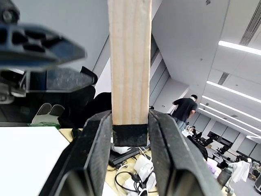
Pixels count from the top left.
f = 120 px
Looking through the camera, the wooden bar near (x=129, y=61) is about 0.090 meters away.
The distance from the camera to the point at (x=20, y=161) comes out to 0.377 meters.
The depth of the point at (x=117, y=37) is 0.087 meters.
The depth at the point at (x=103, y=156) is 0.071 meters.
The distance between the lens and the point at (x=123, y=117) is 0.097 meters.
Looking at the point at (x=18, y=52) and the point at (x=61, y=82), what sits nearer the lens is the point at (x=18, y=52).
